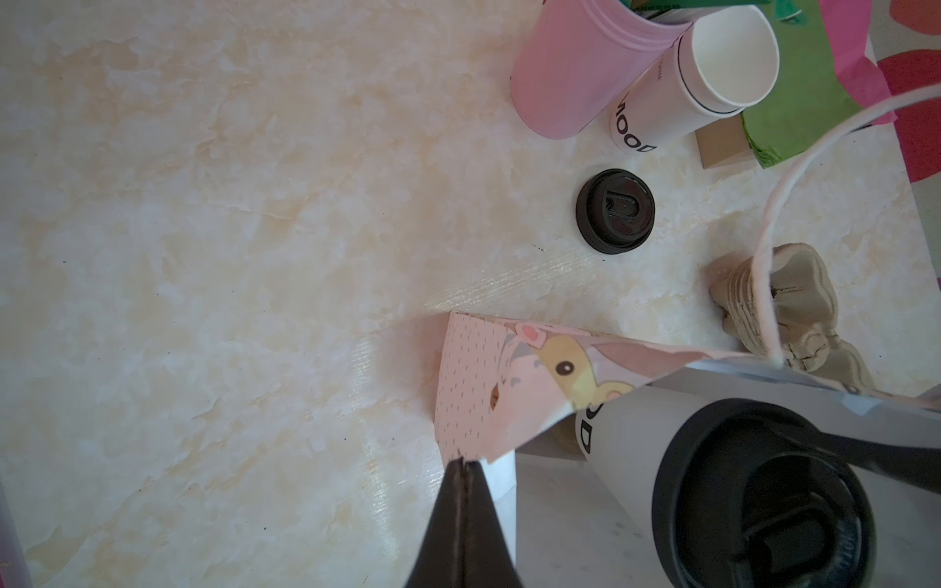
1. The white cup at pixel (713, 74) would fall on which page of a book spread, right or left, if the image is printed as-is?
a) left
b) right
b)
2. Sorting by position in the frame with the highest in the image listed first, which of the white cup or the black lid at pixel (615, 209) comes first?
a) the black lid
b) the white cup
b)
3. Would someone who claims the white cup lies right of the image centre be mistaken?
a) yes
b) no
b)
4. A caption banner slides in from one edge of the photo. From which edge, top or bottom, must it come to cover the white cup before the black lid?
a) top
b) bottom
a)
